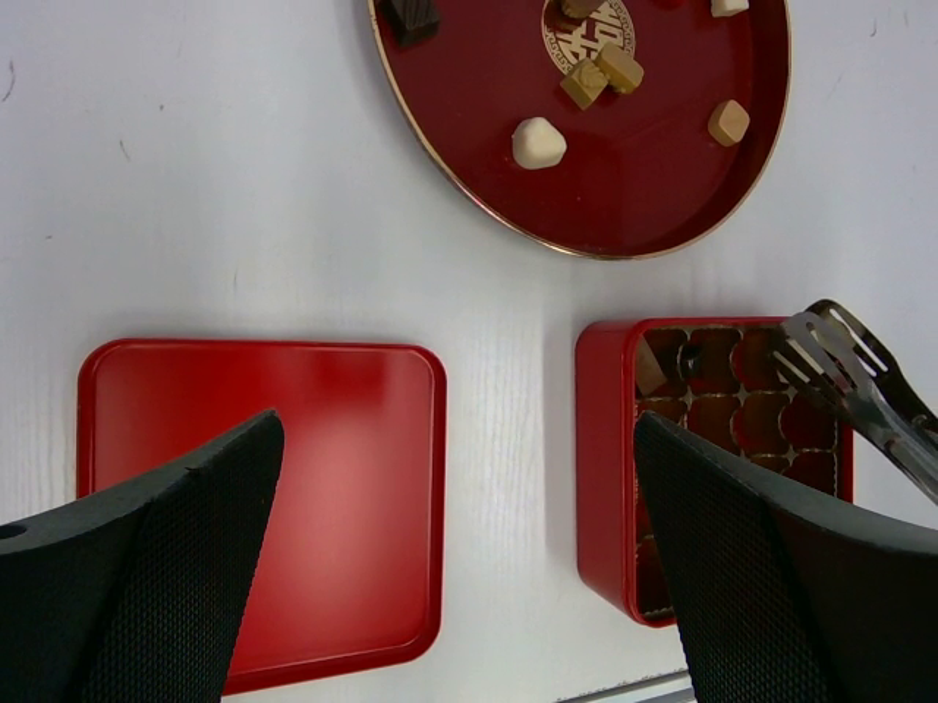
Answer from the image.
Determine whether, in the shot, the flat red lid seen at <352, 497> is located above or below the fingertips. In the shot, the flat red lid seen at <352, 497> is below the fingertips.
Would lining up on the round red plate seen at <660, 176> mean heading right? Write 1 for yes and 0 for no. 1
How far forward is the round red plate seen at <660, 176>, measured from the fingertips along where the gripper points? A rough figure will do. Close to 26 centimetres.
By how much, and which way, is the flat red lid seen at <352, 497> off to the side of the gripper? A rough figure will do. It's 6 centimetres to the left.
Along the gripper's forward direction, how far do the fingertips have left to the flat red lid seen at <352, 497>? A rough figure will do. Estimated 7 centimetres.
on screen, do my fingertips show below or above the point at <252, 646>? In the 2D image, the fingertips are above the point at <252, 646>.
